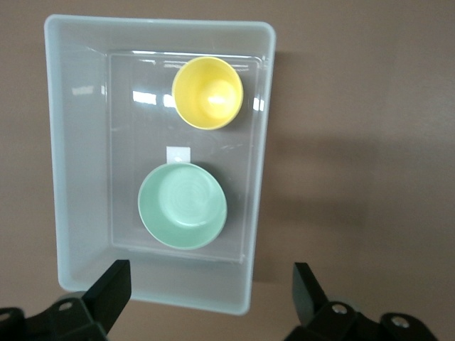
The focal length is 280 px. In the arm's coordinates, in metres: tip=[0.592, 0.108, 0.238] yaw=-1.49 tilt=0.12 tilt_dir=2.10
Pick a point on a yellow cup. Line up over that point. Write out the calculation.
Yellow cup: at (207, 89)
Where the gripper would land: (241, 192)
Offset right in the picture ~ -0.043 m
Offset up in the picture ~ 0.146 m
Picture right, in the arm's axes = (cos(yaw), sin(yaw)) = (cos(-1.49), sin(-1.49)) = (0.081, -0.997)
Picture up, in the arm's axes = (-sin(yaw), cos(yaw)) = (0.997, 0.081)
Move = offset right * picture right + offset up * picture up = -0.043 * (0.081, -0.997) + 0.146 * (0.997, 0.081) = (0.142, 0.055) m
New position = tip + move = (0.592, 0.108) + (0.142, 0.055) = (0.734, 0.163) m
Length of the move = sqrt(0.142**2 + 0.055**2) = 0.152 m
Lined up before moving (within 0.02 m)? 0.152 >= 0.02, so no
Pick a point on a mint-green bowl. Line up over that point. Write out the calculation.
Mint-green bowl: at (182, 205)
Where the gripper would land: (241, 192)
Offset right in the picture ~ -0.089 m
Offset up in the picture ~ -0.021 m
Picture right, in the arm's axes = (cos(yaw), sin(yaw)) = (cos(-1.49), sin(-1.49)) = (0.081, -0.997)
Picture up, in the arm's axes = (-sin(yaw), cos(yaw)) = (0.997, 0.081)
Move = offset right * picture right + offset up * picture up = -0.089 * (0.081, -0.997) + (-0.021) * (0.997, 0.081) = (-0.028, 0.087) m
New position = tip + move = (0.592, 0.108) + (-0.028, 0.087) = (0.564, 0.195) m
Length of the move = sqrt((-0.028)**2 + 0.087**2) = 0.091 m
Lined up before moving (within 0.02 m)? 0.091 >= 0.02, so no
